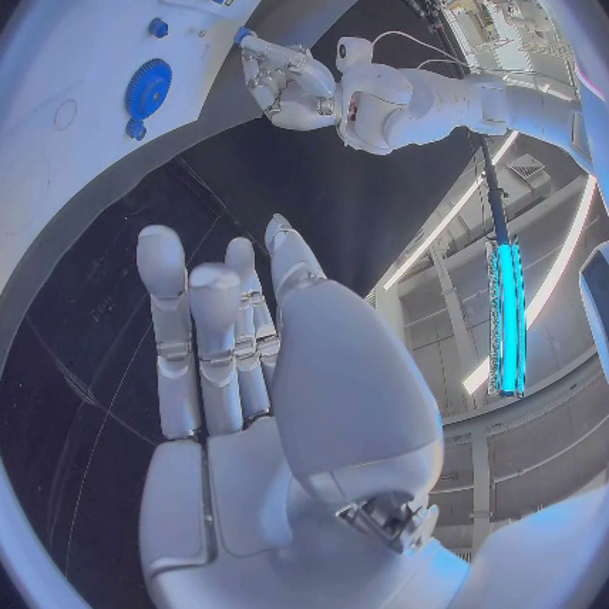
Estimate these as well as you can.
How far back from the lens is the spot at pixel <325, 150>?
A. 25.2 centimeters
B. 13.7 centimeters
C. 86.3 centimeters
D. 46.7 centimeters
C.

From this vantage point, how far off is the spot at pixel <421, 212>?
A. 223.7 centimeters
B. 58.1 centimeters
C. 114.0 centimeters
C.

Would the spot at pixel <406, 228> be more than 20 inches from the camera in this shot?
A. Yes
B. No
A.

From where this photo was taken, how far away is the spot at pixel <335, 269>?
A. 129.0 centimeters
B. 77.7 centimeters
A.

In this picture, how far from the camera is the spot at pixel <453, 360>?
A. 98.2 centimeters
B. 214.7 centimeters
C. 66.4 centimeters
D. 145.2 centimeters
B.

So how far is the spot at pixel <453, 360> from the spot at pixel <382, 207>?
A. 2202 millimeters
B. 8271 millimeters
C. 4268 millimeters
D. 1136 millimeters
A.

